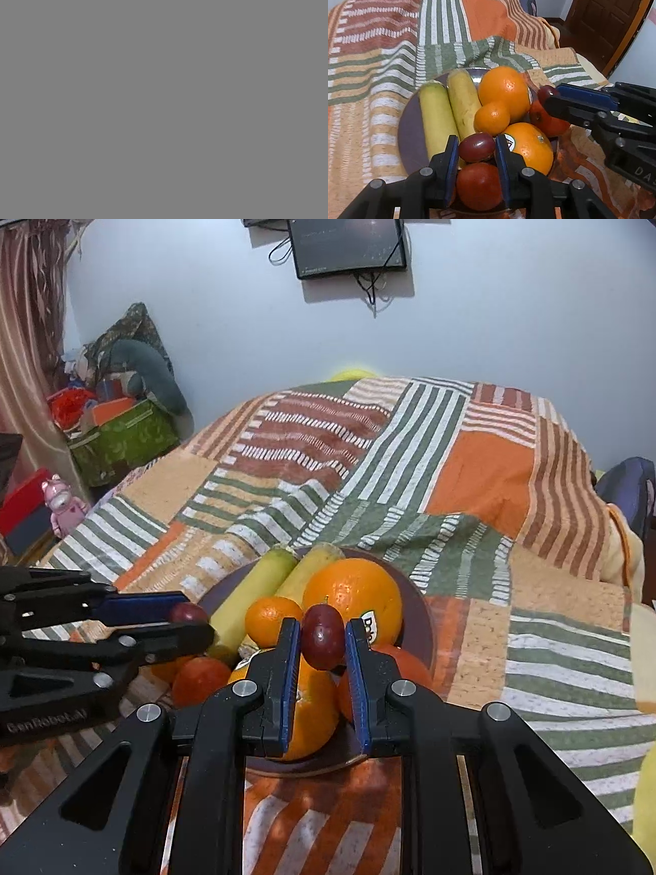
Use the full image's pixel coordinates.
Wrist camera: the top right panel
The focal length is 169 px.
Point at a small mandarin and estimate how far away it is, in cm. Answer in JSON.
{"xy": [491, 118], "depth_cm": 14.8}
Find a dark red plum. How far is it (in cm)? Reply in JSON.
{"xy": [477, 147], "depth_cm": 11.4}
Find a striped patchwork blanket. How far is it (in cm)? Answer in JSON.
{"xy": [368, 57], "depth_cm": 24.7}
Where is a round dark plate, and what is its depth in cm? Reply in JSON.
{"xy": [412, 134], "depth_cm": 17.8}
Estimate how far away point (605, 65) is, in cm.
152.4
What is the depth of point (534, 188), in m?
0.064
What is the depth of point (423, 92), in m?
0.197
